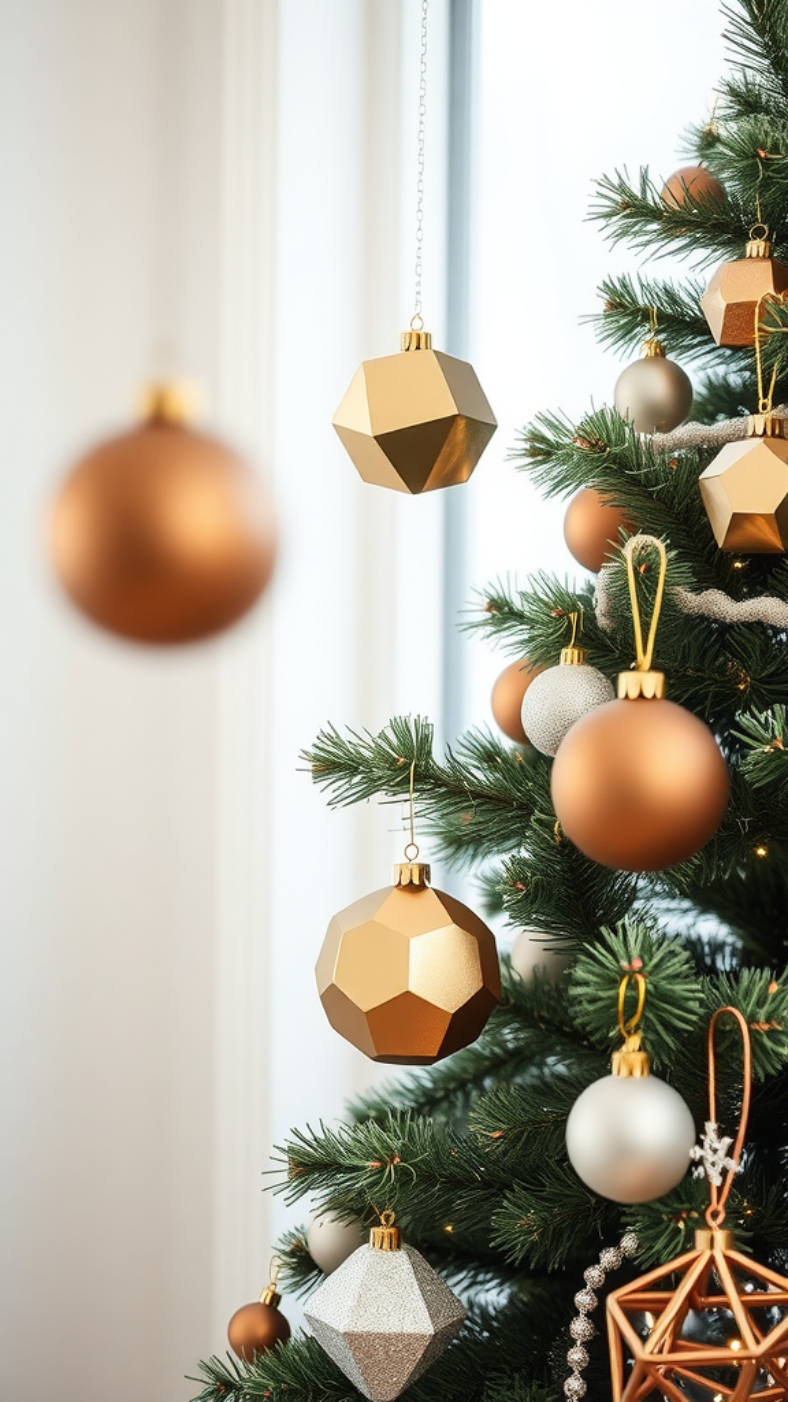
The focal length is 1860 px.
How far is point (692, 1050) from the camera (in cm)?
75.2
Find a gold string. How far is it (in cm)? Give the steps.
Position in the image: (635, 605)
Endpoints: (635, 537), (645, 670)
Size in the image = sqrt((645 - 635)^2 + (670 - 537)^2) = 133 px
Physical size ≈ 5.1 cm
Distance from the camera = focal length * physical size / size in the image = 1860 * 5.1 / 133 = 71.3 cm
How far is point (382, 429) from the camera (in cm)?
77.2
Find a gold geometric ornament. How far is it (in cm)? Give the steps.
Position in the image: (415, 418)
Endpoints: (346, 448), (483, 390)
Size in the image = sqrt((483 - 346)^2 + (448 - 390)^2) = 149 px
Physical size ≈ 6.2 cm
Distance from the camera = focal length * physical size / size in the image = 1860 * 6.2 / 149 = 77.4 cm
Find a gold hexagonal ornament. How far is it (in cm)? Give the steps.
Position in the image: (408, 972)
Endpoints: (401, 864), (413, 1064)
Size in the image = sqrt((413 - 401)^2 + (1064 - 864)^2) = 200 px
Physical size ≈ 8.5 cm
Distance from the camera = focal length * physical size / size in the image = 1860 * 8.5 / 200 = 79.0 cm
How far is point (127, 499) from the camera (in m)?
0.456
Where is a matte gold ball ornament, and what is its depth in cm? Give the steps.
Position in the image: (640, 767)
Endpoints: (635, 871), (646, 537)
Size in the image = sqrt((646 - 635)^2 + (871 - 537)^2) = 334 px
Physical size ≈ 11.9 cm
Distance from the camera = focal length * physical size / size in the image = 1860 * 11.9 / 334 = 66.3 cm
